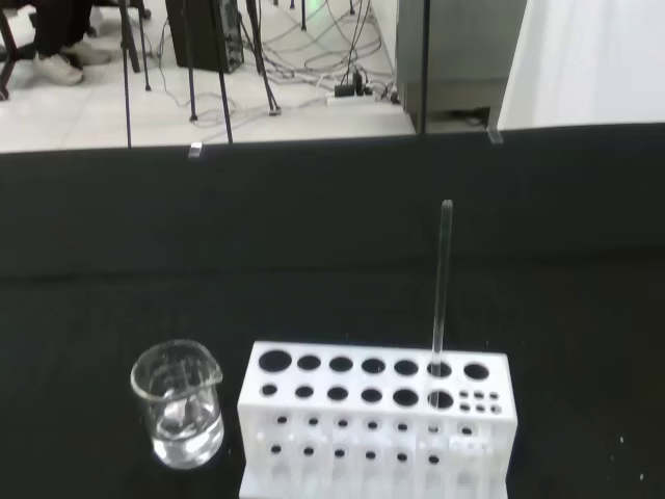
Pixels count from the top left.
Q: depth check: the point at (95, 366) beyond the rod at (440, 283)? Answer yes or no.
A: yes
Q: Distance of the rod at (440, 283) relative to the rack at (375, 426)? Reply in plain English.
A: roughly 5.2 in
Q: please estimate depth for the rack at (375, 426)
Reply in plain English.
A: The rack at (375, 426) sits about 20.9 in away.
